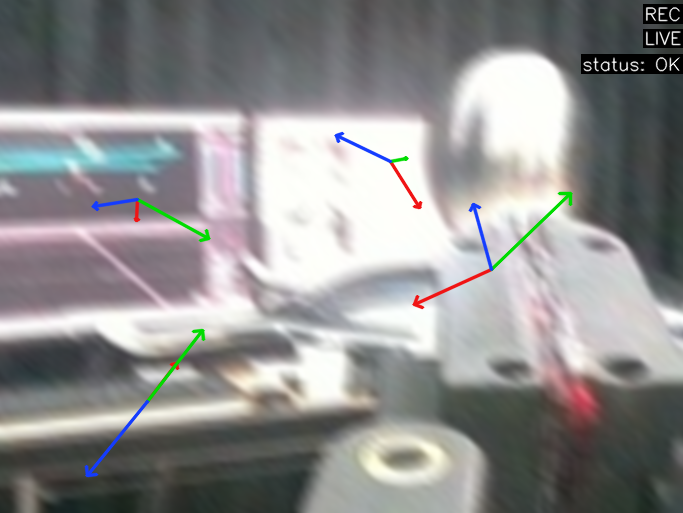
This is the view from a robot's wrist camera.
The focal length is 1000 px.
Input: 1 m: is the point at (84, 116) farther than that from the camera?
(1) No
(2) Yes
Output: 2
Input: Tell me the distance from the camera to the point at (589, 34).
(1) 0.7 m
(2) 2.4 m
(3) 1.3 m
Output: 2
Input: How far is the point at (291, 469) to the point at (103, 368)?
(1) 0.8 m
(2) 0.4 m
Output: 2
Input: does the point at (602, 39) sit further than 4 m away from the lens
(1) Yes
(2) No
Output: 2
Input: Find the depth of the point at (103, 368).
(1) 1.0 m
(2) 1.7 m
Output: 2
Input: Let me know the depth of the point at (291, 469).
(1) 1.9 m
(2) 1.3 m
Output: 1
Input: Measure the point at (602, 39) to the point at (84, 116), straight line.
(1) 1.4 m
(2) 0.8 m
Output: 1
